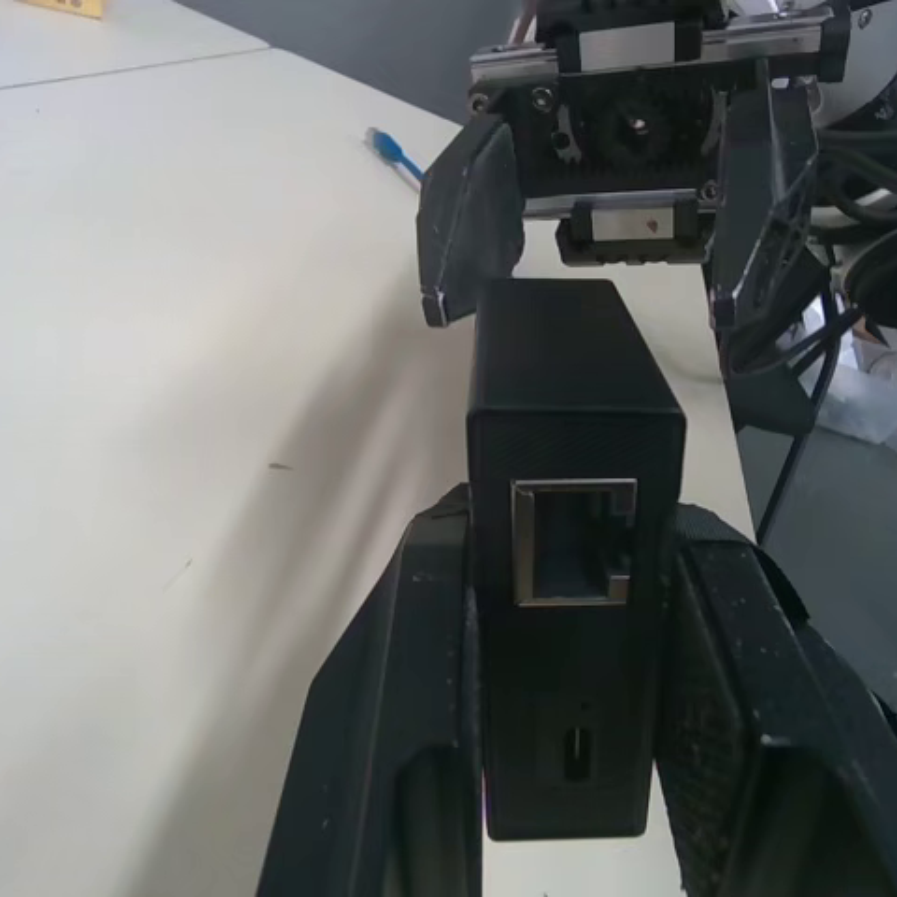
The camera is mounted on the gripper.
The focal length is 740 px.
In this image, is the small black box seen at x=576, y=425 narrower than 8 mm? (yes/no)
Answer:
no
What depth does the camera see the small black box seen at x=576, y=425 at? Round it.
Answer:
Looking through the camera, the small black box seen at x=576, y=425 is about 3 in away.
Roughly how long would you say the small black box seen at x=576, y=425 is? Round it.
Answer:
Measured end to end, the small black box seen at x=576, y=425 is approximately 3 in.
